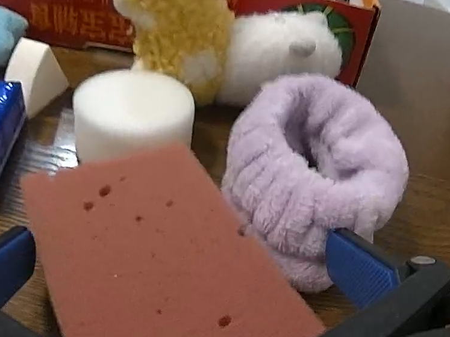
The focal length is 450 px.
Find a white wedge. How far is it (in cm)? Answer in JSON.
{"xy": [36, 72], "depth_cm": 23.9}
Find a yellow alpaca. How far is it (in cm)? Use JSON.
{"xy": [175, 9], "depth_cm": 22.0}
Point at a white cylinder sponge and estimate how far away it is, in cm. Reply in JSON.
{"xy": [132, 114], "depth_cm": 20.4}
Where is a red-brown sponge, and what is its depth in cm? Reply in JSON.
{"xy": [156, 251], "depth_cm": 12.1}
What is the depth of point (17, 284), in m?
0.111
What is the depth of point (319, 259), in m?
0.150
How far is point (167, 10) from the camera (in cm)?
22.0
